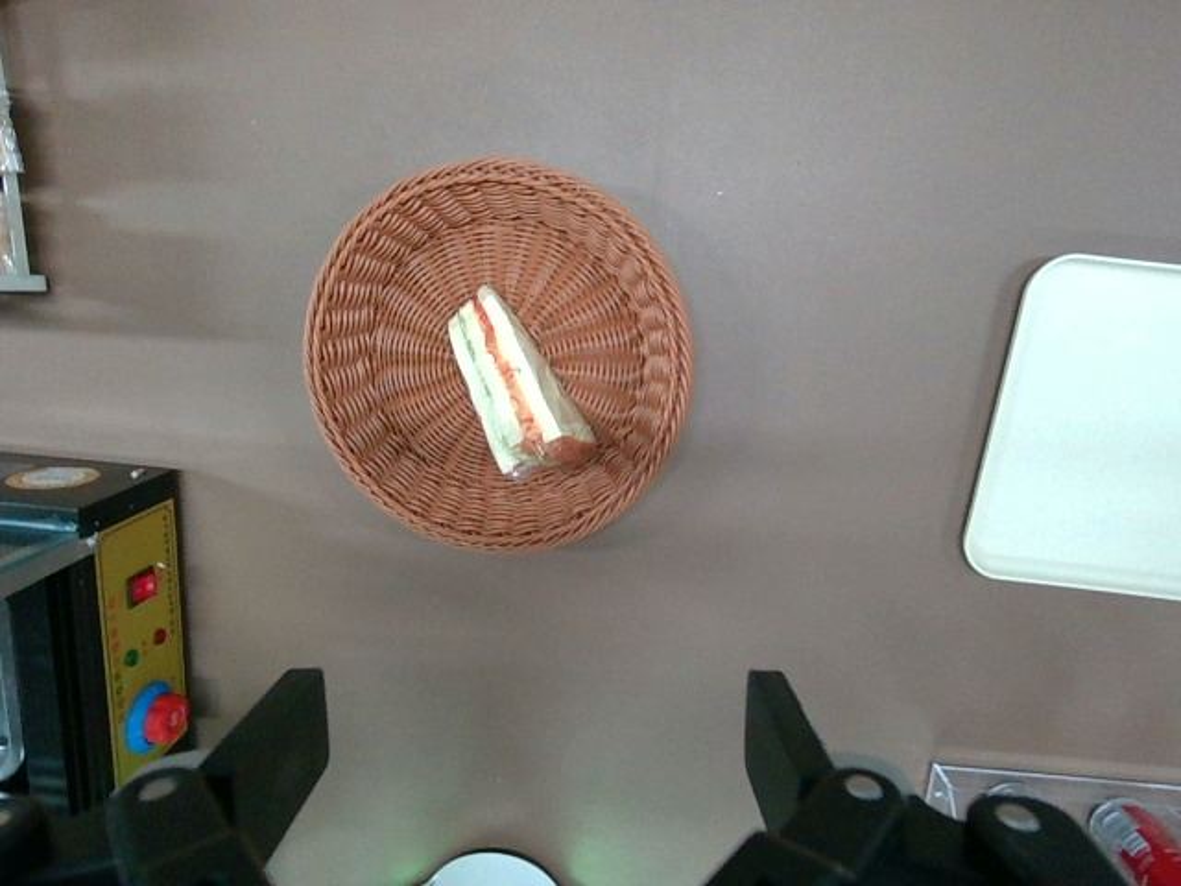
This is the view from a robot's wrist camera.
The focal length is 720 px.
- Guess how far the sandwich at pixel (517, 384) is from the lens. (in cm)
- 49.1 cm
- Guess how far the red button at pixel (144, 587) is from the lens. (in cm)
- 58.4 cm
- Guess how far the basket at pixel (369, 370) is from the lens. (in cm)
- 57.8 cm
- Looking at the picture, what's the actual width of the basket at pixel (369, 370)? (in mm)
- 289 mm
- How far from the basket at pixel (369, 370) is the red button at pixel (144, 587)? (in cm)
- 25.8 cm
